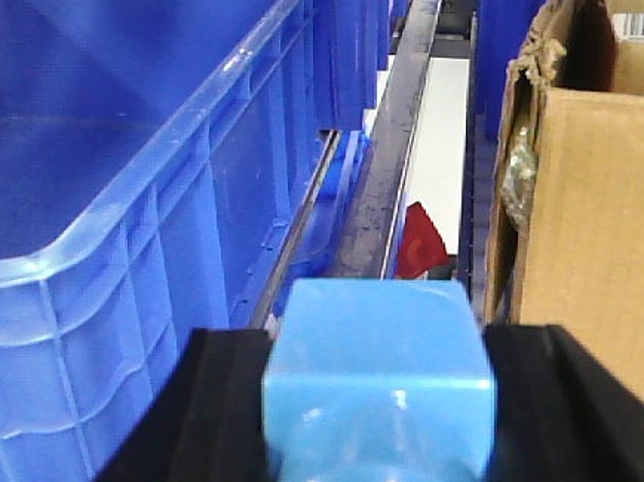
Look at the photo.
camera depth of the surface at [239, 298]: 47cm
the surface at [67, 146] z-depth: 66cm
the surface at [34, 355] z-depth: 26cm
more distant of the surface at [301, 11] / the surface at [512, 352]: the surface at [301, 11]
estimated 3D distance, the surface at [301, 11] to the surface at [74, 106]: 28cm
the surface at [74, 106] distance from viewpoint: 70cm
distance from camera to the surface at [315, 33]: 60cm
